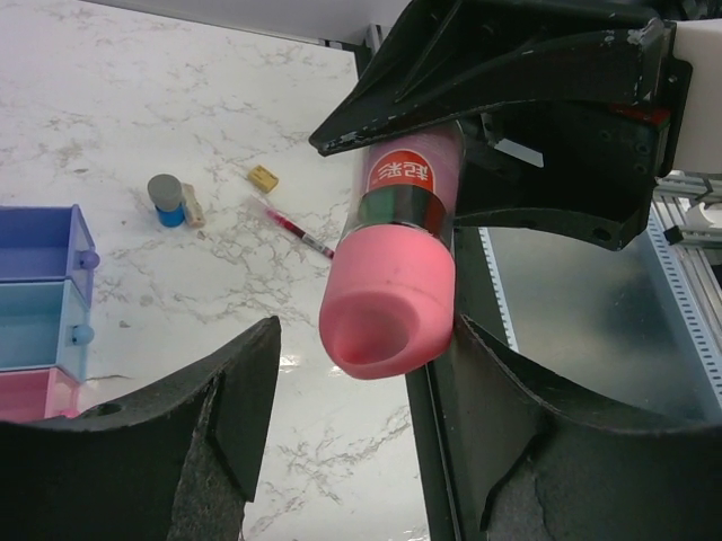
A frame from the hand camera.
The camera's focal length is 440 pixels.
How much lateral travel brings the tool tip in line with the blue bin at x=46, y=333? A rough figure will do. To be in line with the blue bin at x=46, y=333, the fingertips should slide 302mm left.
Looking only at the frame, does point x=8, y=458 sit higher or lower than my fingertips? In the frame, point x=8, y=458 appears lower than the fingertips.
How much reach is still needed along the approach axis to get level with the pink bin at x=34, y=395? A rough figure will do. The axial distance from the jaws to the pink bin at x=34, y=395 is 83mm.
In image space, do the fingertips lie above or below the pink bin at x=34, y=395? The fingertips appear above the pink bin at x=34, y=395 in the photo.
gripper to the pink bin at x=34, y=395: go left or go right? Relative to the gripper, the pink bin at x=34, y=395 is on the left.
